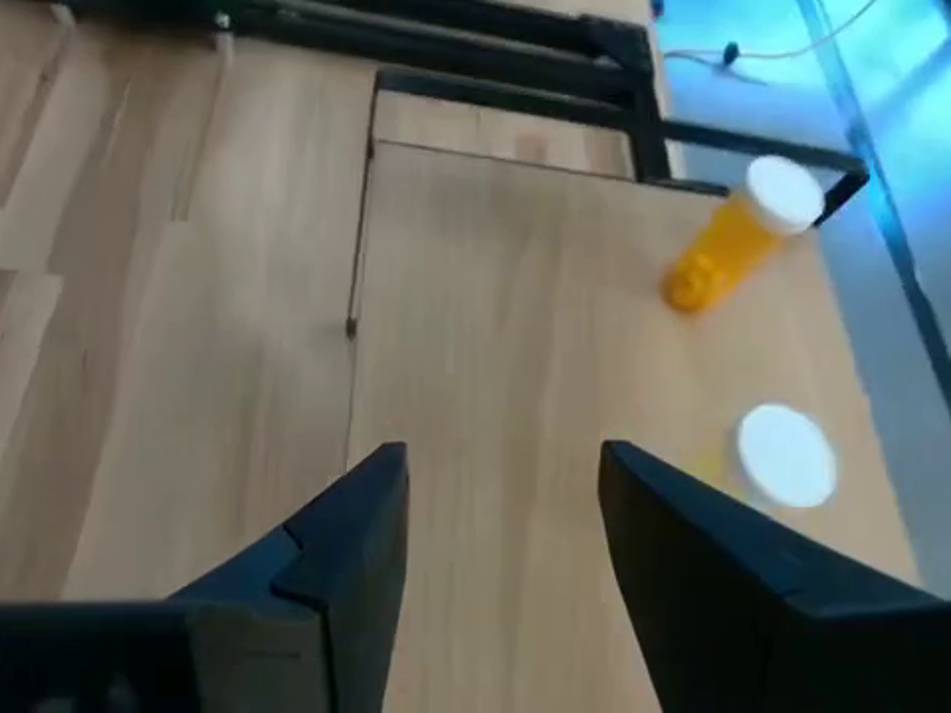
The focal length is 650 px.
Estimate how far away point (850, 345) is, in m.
0.259
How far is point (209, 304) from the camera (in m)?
0.371
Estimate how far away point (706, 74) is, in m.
2.046
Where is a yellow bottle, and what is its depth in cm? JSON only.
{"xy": [773, 206], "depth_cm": 19.9}
